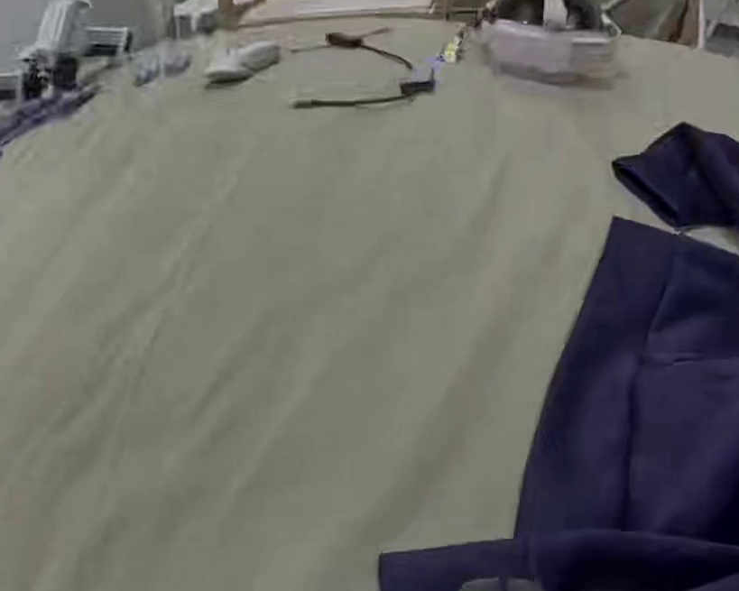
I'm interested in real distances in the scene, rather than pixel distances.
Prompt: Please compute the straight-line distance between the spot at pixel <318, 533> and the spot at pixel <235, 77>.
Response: ~636 millimeters

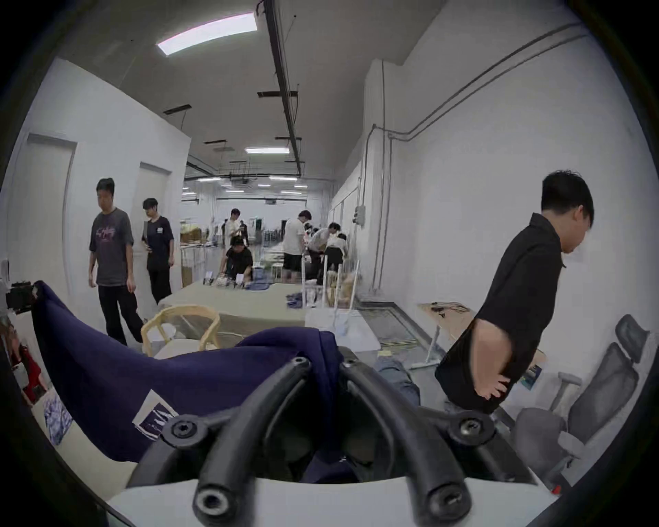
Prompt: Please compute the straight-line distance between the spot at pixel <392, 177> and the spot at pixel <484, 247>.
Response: ~2268 millimeters

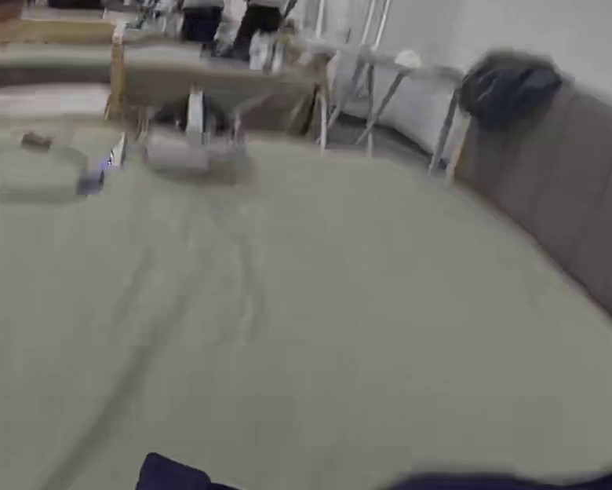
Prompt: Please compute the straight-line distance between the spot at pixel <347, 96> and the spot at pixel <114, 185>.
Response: ~3430 millimeters

